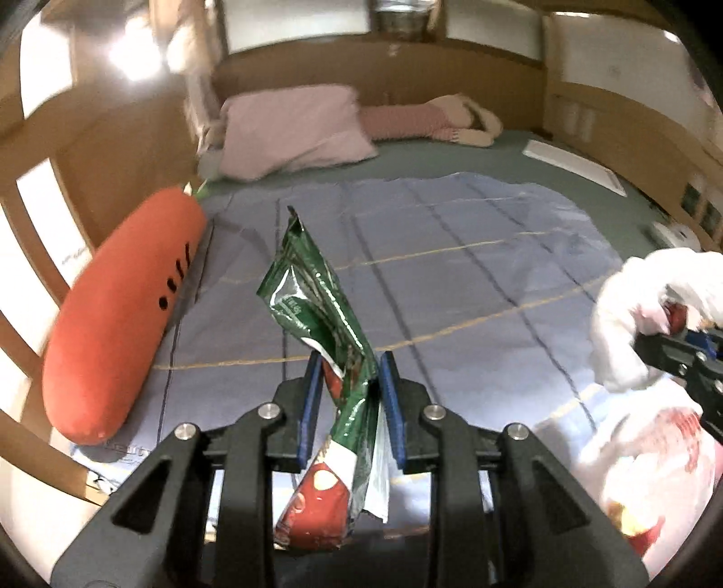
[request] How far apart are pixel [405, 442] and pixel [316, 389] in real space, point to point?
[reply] 3.7 centimetres.
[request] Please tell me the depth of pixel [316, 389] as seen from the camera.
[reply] 9.1 centimetres.
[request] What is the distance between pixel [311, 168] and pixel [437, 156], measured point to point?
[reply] 41.6 centimetres.
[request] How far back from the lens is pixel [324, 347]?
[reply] 10.6 centimetres.
